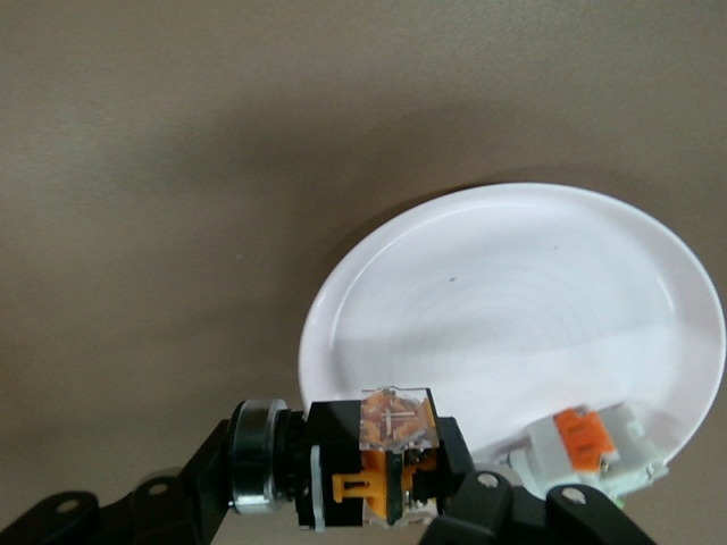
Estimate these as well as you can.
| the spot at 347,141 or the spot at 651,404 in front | The spot at 347,141 |
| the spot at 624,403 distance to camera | 21.4 centimeters |
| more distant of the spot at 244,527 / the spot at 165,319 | The spot at 244,527 |
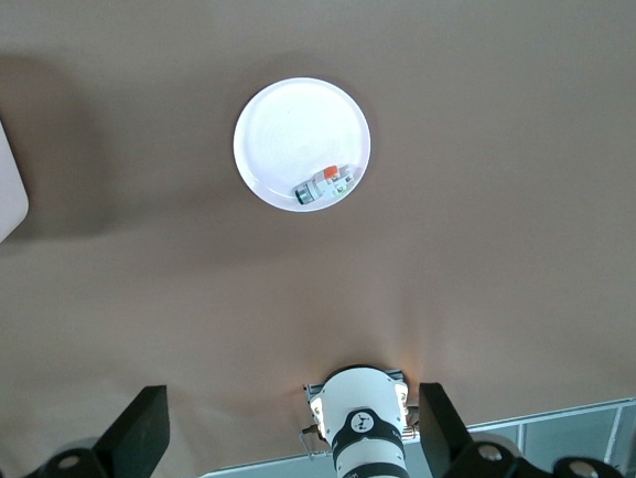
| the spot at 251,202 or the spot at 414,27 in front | The spot at 414,27 |
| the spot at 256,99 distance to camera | 54.3 centimeters |
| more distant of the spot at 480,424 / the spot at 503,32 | The spot at 480,424 |
